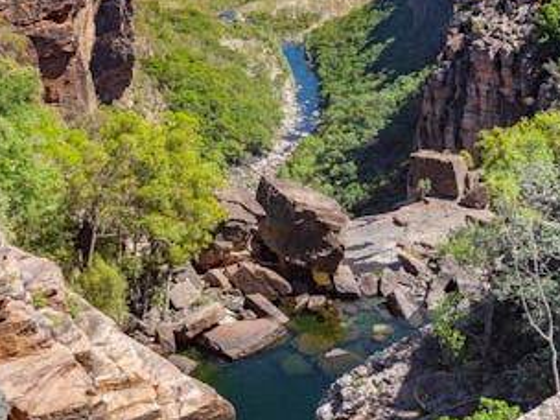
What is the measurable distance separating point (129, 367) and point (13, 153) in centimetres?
1366

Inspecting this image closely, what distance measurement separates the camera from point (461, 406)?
22949 millimetres

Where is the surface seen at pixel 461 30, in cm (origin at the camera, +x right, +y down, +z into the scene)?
(1831, -1816, 6555)

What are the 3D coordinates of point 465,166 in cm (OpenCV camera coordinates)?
(1385, -337, 4993)

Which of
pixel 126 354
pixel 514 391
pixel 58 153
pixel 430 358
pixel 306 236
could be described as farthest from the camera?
pixel 306 236

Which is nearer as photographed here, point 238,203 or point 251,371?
point 251,371

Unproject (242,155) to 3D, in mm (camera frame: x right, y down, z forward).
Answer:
(-4385, -6610, 78807)

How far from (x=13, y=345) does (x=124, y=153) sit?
1611cm

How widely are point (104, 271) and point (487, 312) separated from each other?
15.5 meters

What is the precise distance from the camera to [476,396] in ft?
75.9

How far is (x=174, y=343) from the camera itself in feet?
108

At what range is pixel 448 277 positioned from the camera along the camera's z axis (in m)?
36.1

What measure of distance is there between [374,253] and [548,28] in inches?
925

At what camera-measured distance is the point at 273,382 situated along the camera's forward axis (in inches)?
1277

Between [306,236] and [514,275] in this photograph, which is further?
[306,236]

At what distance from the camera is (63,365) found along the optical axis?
1548 cm

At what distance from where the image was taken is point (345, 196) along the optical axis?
68856 millimetres

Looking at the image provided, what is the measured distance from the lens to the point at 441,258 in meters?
38.4

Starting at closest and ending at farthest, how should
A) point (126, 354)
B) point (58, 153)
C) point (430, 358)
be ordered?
point (126, 354)
point (430, 358)
point (58, 153)

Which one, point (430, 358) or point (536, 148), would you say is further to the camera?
point (536, 148)

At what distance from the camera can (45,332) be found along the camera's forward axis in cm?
1626

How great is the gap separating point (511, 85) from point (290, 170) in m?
27.9

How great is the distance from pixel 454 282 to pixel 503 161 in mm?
6846
